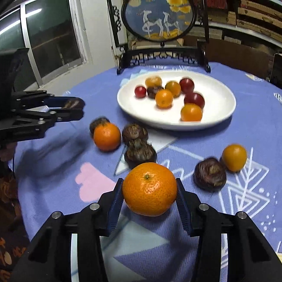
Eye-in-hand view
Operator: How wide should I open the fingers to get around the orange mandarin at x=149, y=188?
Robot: 4.3 cm
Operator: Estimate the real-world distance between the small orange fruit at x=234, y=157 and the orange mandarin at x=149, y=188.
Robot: 11.9 cm
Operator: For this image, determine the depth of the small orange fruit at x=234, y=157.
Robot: 14.4 cm
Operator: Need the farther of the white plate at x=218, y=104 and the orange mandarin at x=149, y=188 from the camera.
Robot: the white plate
